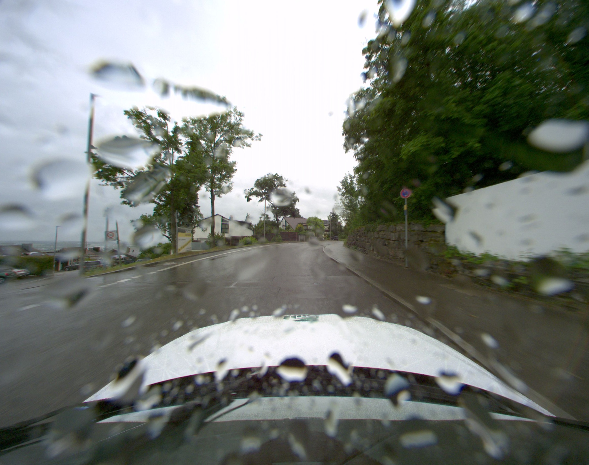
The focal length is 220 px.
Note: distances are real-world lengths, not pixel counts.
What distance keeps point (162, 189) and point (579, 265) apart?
18.9 meters

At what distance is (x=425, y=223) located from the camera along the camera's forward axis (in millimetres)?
9427

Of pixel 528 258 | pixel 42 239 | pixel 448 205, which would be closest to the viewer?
pixel 528 258

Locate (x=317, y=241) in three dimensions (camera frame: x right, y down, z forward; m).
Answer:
(4.73, 2.44, 55.29)

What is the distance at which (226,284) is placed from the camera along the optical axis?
666 cm

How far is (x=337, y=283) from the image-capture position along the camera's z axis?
259 inches

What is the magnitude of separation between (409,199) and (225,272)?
8.39 meters

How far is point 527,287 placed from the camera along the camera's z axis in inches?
188

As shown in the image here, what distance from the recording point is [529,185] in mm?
5767

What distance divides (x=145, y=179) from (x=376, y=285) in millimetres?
18063

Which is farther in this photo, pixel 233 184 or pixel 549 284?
pixel 233 184

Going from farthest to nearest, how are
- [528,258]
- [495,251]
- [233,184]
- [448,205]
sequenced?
[233,184] → [448,205] → [495,251] → [528,258]

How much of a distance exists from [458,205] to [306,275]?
6.27 meters

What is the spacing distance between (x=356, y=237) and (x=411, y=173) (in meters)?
8.86

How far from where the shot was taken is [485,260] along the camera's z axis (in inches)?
241

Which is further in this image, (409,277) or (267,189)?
(267,189)

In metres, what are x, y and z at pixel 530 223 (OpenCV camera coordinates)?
(6.01, -0.21, 5.70)

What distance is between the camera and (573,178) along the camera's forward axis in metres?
4.85

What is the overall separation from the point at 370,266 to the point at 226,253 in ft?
40.0

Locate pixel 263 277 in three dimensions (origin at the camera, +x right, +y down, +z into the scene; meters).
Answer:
(-1.24, 1.60, 7.70)

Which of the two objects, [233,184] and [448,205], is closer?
[448,205]

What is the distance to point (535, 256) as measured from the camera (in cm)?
557

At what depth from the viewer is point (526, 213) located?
581 cm
